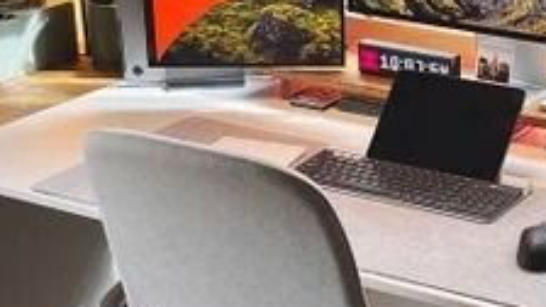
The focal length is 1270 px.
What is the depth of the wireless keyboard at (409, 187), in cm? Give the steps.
Endpoints: (297, 161), (513, 207)
Real size ≈ 36.3 cm
Size in pixels = √((513 − 297)² + (207 − 161)²) = 221 px
Distance from the camera = focal length × real size / size in pixels = 1270 × 36.3 / 221 = 208.6 cm
